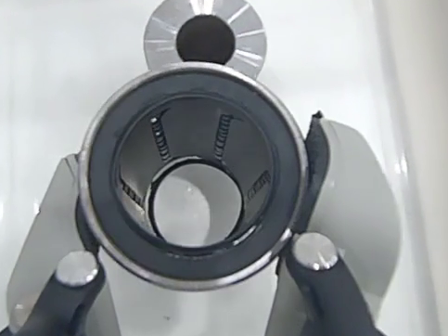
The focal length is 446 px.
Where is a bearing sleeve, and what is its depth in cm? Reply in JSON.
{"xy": [282, 164], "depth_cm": 10.4}
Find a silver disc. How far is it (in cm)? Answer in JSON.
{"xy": [204, 38], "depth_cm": 13.6}
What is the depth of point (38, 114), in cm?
18.1
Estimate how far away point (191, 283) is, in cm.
9.8
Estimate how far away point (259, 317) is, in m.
0.171
